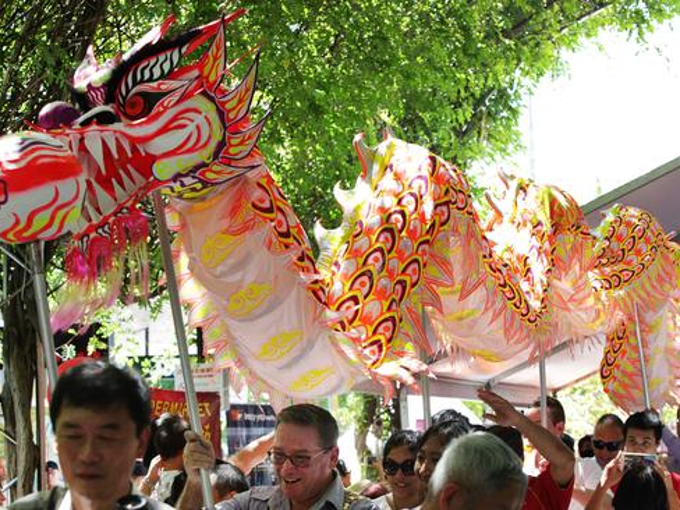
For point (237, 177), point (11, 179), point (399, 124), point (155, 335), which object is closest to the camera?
point (11, 179)

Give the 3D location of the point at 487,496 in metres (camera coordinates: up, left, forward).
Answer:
(-0.52, -0.32, 2.95)

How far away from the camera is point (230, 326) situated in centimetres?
574

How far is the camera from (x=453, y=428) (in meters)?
4.57

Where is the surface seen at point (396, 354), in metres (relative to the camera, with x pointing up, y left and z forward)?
(-0.44, -0.25, 6.08)

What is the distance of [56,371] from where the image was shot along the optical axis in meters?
3.87

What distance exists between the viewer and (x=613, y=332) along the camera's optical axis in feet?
31.5

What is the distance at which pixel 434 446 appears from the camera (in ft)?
15.0

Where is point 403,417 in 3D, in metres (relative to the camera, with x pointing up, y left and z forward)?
(-1.07, -0.42, 9.07)

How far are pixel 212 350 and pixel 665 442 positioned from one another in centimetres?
335

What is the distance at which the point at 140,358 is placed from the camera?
1590cm

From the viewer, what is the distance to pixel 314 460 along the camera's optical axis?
14.1 ft

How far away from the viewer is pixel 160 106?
463 centimetres

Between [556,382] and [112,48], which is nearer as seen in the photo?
[112,48]

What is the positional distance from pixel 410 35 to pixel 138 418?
7737 millimetres

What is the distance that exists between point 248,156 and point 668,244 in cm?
522

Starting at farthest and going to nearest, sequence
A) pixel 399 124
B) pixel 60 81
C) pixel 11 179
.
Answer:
pixel 399 124 > pixel 60 81 > pixel 11 179

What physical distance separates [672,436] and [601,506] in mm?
2503

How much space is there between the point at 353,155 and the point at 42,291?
7126mm

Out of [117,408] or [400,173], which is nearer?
[117,408]

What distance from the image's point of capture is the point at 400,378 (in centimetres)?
592

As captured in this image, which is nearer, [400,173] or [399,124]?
[400,173]

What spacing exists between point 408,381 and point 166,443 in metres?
1.07
